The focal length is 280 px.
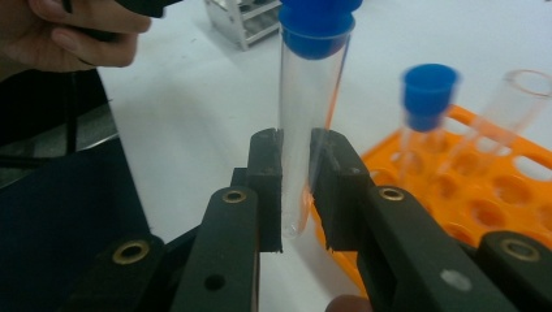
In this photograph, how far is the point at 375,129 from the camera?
0.24 m

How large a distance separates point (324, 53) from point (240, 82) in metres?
0.27

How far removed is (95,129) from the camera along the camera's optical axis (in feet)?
4.26

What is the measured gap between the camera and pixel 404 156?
16.6cm

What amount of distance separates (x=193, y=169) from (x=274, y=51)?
7.32 inches

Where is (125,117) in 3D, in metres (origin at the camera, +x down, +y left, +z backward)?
(-0.042, 0.163, -0.307)

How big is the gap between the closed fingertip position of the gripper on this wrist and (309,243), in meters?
0.10

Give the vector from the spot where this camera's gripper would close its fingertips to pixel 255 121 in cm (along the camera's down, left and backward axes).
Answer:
(-4.0, 2.8, -16.1)

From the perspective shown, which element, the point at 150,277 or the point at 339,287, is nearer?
the point at 150,277

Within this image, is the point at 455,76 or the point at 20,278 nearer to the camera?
the point at 455,76

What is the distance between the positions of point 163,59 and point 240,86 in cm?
13.6

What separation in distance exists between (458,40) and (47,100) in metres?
1.47

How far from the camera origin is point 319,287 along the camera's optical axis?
0.17 metres

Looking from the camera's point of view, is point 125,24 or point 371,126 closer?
point 125,24

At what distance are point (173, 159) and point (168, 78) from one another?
0.442 ft

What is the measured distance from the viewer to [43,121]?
1.25m

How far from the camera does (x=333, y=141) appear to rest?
95 millimetres

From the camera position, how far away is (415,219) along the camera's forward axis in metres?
0.06

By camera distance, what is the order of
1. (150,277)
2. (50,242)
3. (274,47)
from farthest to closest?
(274,47) → (50,242) → (150,277)

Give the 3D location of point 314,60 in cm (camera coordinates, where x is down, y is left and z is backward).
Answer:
(-2.1, -0.9, -6.2)

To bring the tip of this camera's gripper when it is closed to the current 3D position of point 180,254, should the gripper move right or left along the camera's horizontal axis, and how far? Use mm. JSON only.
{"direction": "left", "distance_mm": 31}

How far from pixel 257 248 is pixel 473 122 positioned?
6.79 inches

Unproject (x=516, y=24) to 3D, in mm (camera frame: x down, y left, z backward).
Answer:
(-146, -266, -312)

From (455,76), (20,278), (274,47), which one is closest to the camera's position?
(455,76)

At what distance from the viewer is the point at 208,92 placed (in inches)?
12.33

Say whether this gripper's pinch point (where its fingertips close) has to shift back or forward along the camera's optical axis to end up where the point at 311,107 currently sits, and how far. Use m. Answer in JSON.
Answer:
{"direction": "back", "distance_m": 0.041}

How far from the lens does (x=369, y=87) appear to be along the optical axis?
0.28 m
